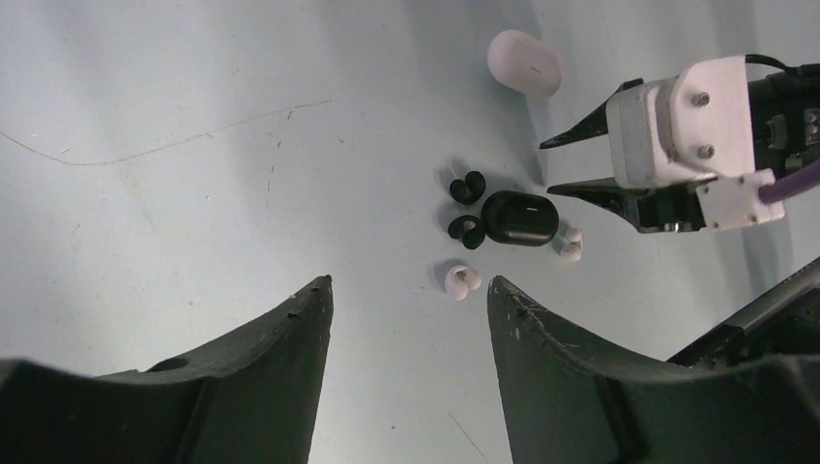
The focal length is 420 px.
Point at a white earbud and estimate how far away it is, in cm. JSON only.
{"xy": [462, 280], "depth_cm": 30.8}
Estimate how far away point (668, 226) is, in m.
0.217
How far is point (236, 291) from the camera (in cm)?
24.6
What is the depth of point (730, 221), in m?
0.160
